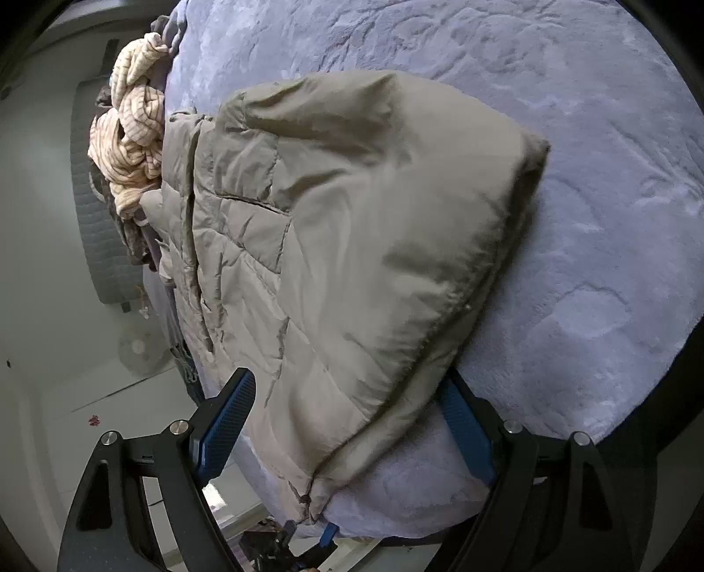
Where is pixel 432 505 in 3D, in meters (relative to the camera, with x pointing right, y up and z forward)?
(0.048, -0.117, 0.112)

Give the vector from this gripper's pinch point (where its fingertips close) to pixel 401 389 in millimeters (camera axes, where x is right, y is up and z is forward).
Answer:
(19, 3, -37)

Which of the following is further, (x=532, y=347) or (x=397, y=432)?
(x=397, y=432)

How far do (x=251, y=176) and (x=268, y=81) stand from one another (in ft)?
0.30

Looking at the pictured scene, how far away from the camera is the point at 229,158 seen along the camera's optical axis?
15.5 centimetres

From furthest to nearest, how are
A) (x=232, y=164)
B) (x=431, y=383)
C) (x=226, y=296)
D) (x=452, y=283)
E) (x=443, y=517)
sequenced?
(x=226, y=296), (x=232, y=164), (x=443, y=517), (x=431, y=383), (x=452, y=283)

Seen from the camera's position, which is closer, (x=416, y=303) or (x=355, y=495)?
(x=416, y=303)

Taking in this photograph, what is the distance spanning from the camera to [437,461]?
4.11 inches

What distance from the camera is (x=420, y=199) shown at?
6.3cm

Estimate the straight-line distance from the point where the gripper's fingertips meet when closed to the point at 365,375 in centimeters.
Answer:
4.0

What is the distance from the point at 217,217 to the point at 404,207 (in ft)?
0.62

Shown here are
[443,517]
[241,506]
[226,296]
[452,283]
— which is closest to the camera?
[452,283]

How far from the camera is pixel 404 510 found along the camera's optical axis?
0.13 metres

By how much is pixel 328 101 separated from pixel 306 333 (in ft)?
0.32

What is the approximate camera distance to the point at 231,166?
0.15 meters

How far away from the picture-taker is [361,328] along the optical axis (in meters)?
0.09

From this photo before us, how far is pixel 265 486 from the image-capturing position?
2.427 ft

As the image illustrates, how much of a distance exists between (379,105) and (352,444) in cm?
14.0

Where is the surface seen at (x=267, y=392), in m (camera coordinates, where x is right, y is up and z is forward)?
(-0.058, -0.069, 0.184)

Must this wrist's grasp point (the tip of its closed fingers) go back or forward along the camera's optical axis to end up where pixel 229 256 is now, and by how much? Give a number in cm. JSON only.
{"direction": "forward", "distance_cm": 6.4}

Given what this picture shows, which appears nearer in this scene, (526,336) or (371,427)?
(526,336)

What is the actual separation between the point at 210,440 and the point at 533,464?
9.2cm

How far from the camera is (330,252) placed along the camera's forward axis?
0.329 feet

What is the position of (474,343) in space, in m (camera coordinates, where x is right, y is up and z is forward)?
(0.045, -0.016, 0.086)

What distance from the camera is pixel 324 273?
4.13 inches

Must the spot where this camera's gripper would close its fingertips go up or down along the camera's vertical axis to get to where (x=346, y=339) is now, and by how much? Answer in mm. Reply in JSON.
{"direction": "up", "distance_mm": 22}

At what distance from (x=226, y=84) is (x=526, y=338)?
30.7cm
